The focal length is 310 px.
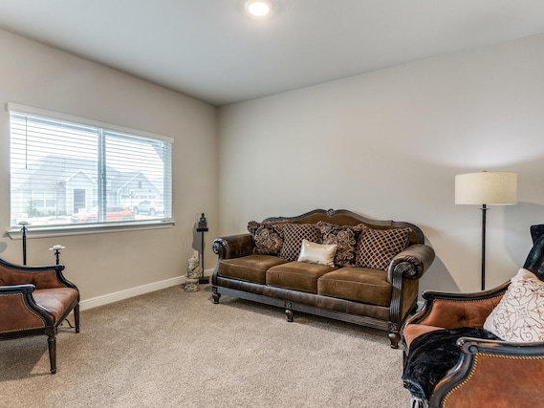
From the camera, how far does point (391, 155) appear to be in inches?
140

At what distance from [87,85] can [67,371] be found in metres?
2.82

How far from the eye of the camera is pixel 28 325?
2.08 metres

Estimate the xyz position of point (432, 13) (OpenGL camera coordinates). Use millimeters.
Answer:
(1302, 1540, -2505)

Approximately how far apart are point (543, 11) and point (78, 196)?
4620 millimetres

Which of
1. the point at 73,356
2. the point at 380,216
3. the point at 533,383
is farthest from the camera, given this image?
the point at 380,216

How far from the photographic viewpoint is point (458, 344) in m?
1.24

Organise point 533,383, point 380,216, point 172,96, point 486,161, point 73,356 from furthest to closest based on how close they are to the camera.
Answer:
point 172,96 → point 380,216 → point 486,161 → point 73,356 → point 533,383

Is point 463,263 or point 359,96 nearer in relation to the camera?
point 463,263

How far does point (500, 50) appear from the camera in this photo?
297cm

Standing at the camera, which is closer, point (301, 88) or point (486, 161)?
point (486, 161)

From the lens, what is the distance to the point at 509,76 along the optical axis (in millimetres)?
2936

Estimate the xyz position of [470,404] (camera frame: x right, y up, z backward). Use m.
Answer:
(0.78, -0.79, -1.22)

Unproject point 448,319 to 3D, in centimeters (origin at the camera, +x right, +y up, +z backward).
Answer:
(102, -66, -177)

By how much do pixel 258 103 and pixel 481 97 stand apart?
2.79 meters

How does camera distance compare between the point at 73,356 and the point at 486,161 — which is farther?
the point at 486,161

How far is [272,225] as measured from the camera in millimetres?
3961

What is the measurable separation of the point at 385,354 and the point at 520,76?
9.21 feet

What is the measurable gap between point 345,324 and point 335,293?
1.37ft

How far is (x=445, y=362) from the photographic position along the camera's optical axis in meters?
1.33

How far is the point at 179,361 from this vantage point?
7.49 ft

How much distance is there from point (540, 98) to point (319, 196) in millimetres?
2381

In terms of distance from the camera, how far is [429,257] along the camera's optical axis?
9.41 feet
